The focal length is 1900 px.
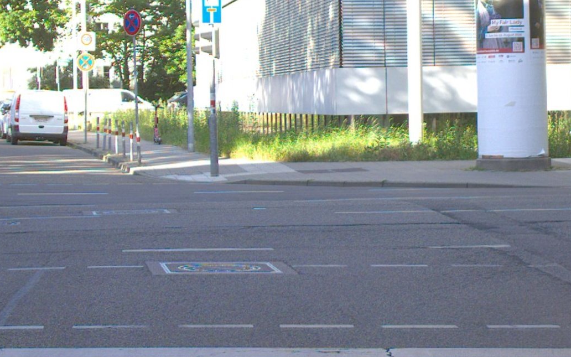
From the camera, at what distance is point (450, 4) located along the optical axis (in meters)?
47.2

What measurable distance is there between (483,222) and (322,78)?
3077 centimetres

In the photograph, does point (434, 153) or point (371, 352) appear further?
point (434, 153)

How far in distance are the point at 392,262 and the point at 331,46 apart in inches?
1361

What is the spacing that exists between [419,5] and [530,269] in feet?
101

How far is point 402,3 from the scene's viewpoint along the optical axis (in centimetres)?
4704

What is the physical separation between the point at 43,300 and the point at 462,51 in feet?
111

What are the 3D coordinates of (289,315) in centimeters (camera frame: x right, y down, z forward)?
(3, 97, 1347)

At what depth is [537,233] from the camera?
2056cm

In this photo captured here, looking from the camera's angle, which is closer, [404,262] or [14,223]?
[404,262]

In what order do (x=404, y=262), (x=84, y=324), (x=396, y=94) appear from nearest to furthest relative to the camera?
(x=84, y=324) < (x=404, y=262) < (x=396, y=94)

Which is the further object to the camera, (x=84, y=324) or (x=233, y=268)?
(x=233, y=268)

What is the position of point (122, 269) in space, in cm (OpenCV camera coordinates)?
(-144, 79, 1670)

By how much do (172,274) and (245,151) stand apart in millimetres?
28544

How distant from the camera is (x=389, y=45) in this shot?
4706cm

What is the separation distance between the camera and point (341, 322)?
1317 centimetres

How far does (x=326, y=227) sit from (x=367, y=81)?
25.6 meters

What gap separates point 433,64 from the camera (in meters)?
43.1

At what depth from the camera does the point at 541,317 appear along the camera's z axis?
44.4 ft

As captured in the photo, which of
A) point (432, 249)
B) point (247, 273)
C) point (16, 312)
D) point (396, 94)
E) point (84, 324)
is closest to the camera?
point (84, 324)

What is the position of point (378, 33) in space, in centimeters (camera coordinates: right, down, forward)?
(232, -357, 4700)

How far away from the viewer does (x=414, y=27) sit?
4711 cm

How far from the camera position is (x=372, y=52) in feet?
154
